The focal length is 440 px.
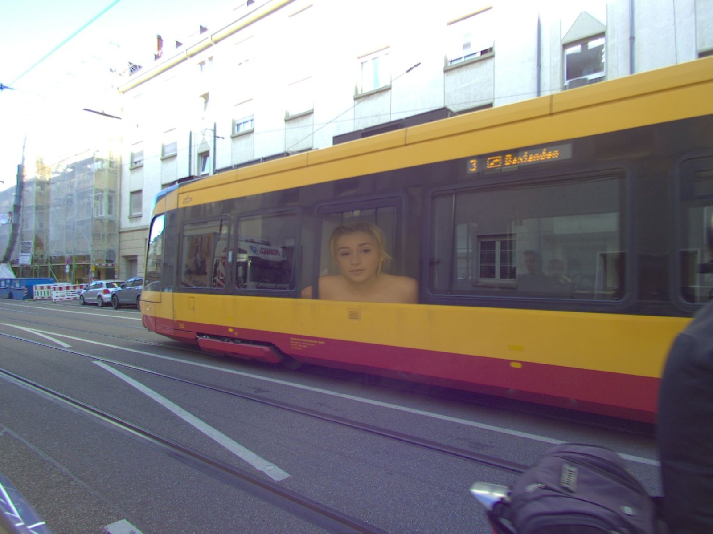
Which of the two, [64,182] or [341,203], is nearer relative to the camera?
[341,203]

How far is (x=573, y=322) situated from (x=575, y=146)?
162cm

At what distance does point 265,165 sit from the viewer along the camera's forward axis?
23.0 feet

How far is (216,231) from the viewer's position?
845cm

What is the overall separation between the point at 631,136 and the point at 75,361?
8.85 m

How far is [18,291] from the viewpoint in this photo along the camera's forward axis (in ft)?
103

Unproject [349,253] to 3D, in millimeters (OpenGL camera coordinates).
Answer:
(-96, 178, -5917)

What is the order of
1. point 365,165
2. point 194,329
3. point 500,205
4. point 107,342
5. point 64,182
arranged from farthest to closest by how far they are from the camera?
point 64,182
point 107,342
point 194,329
point 500,205
point 365,165

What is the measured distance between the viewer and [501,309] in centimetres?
450

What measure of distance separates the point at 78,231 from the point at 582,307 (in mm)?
34448

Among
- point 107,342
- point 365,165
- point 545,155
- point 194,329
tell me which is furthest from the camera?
point 107,342

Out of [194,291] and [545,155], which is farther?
[194,291]

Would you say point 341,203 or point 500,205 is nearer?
point 341,203

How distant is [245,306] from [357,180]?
279 centimetres

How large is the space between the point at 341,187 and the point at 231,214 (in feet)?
8.02

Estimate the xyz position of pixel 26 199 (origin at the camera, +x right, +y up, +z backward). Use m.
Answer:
(-28.32, 5.65, -37.89)

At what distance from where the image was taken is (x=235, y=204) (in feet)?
23.8

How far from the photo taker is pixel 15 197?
37.9 meters

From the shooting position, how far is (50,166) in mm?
39758

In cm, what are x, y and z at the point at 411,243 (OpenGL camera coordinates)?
(98, 40, -793)

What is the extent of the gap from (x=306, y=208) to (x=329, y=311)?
1.49 metres

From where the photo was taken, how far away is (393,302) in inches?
208

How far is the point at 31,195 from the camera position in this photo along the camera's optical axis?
37.0 metres
